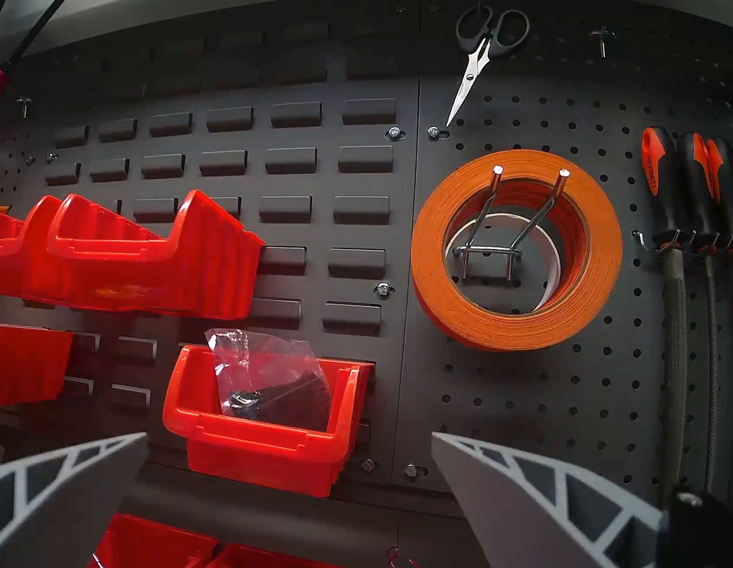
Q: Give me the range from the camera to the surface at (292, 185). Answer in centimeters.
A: 41.0 cm.
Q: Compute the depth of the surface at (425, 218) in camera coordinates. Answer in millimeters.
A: Close to 253 mm.
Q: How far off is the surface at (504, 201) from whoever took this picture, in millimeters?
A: 276 mm, roughly.
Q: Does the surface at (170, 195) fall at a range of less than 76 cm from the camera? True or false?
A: True
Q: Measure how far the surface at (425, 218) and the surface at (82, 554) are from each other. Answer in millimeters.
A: Straight line: 227 mm.
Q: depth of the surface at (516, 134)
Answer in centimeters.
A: 39.9 cm.
